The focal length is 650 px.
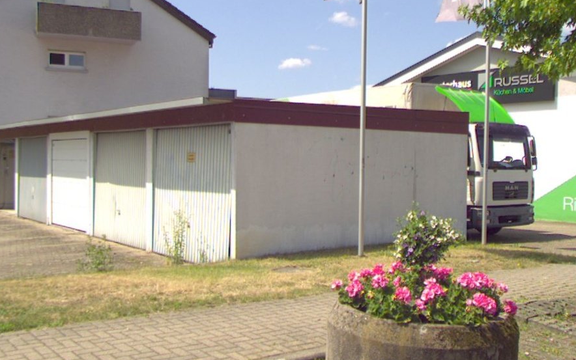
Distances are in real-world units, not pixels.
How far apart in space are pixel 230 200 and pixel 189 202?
4.00 feet

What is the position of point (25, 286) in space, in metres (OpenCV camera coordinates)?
(-2.76, 1.08, 6.74)

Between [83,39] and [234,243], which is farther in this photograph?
[83,39]

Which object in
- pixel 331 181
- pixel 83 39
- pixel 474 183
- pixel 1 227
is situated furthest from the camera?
pixel 83 39

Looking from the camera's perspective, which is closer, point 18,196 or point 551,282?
point 551,282

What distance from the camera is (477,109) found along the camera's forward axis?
14.6 m

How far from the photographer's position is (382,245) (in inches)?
424

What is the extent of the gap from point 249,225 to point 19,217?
418 inches

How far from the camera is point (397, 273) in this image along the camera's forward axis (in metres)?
8.15

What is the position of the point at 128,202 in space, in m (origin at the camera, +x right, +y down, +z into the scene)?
(-3.06, 0.42, 12.33)

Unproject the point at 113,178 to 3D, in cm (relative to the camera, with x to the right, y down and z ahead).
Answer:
(-351, -3, 1294)

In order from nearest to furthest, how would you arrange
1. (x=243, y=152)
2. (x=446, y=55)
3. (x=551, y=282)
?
(x=551, y=282) < (x=243, y=152) < (x=446, y=55)

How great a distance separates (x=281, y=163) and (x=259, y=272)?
8.10 ft

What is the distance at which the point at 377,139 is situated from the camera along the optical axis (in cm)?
1116

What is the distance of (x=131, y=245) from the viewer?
39.9 feet

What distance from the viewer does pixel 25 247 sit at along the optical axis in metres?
11.8

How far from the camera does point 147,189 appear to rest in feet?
38.0

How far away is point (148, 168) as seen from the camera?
37.8 feet

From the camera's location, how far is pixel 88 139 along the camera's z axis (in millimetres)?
13707

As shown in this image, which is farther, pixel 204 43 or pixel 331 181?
pixel 204 43

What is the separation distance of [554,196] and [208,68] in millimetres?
16426

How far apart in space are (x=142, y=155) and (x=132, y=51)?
18086mm

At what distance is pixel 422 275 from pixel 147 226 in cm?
543
